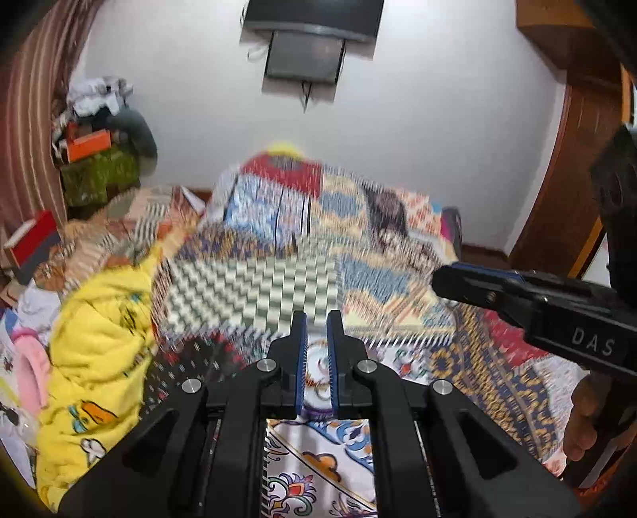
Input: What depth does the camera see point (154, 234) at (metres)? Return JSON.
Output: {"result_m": 0.700}
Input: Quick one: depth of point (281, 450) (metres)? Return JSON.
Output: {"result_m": 0.166}
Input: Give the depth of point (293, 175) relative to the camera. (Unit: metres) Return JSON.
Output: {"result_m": 0.697}
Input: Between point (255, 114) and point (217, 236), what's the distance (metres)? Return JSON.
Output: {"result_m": 1.076}
